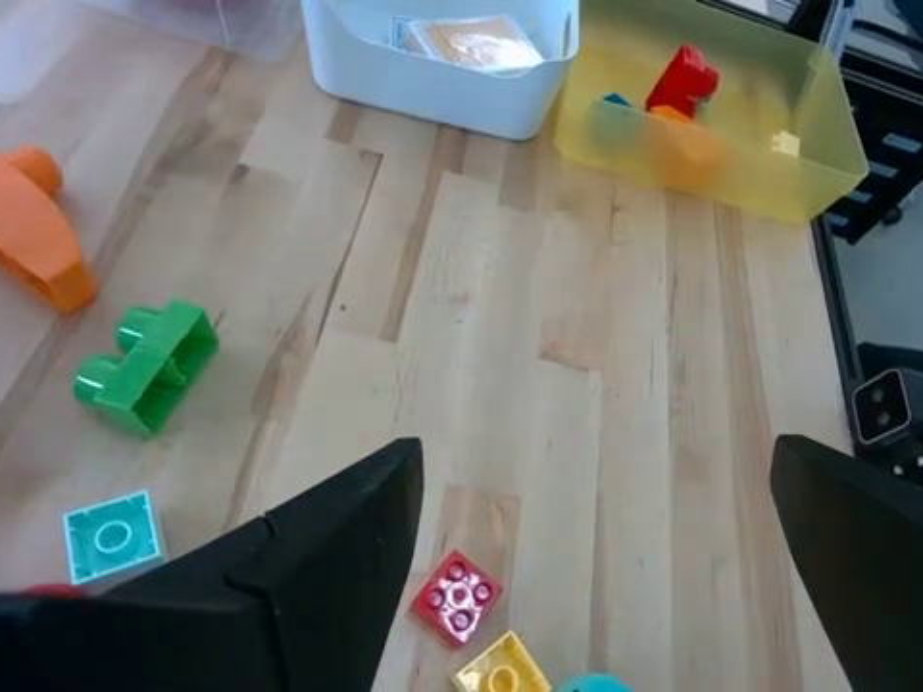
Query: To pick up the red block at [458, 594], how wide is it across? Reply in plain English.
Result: 0.031 meters wide.
